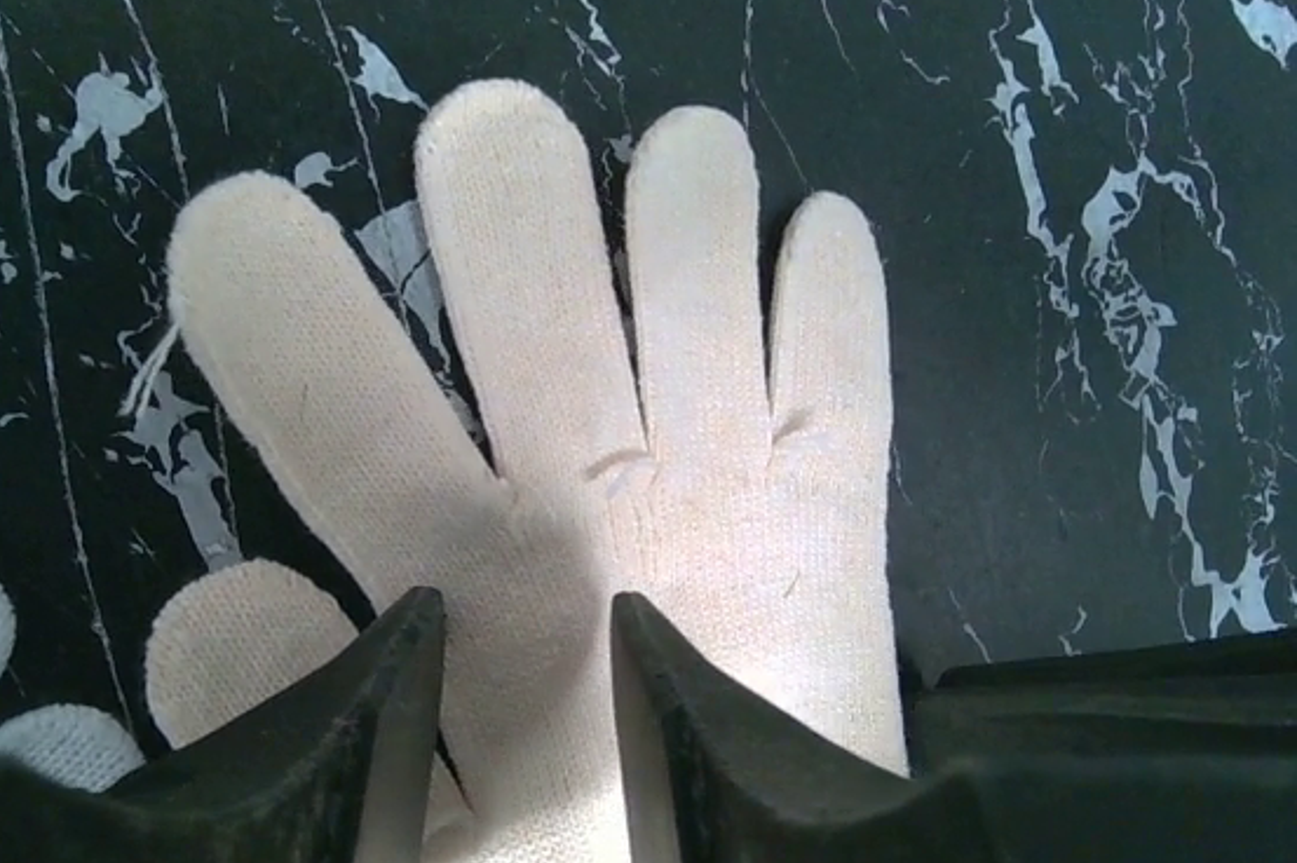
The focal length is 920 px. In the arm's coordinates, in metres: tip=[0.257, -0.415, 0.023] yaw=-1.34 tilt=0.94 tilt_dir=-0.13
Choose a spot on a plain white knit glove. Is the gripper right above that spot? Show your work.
Plain white knit glove: at (721, 493)
Spot straight below the gripper: (517, 609)
Error right in the image ≈ 0.040 m
Error up in the image ≈ 0.019 m
Image right, in the arm's axes = (cos(yaw), sin(yaw)) = (cos(-1.34), sin(-1.34)) = (0.229, -0.973)
Image up, in the arm's axes = (-sin(yaw), cos(yaw)) = (0.973, 0.229)
Move = error right × image right + error up × image up = 0.040 × (0.229, -0.973) + 0.019 × (0.973, 0.229) = (0.028, -0.035) m
Target = tip + move = (0.257, -0.415) + (0.028, -0.035) = (0.285, -0.450) m
Distance to move = √(0.028² + (-0.035)²) = 0.045 m
Lined up (within 0.02 m)? 0.045 ≥ 0.02, so no
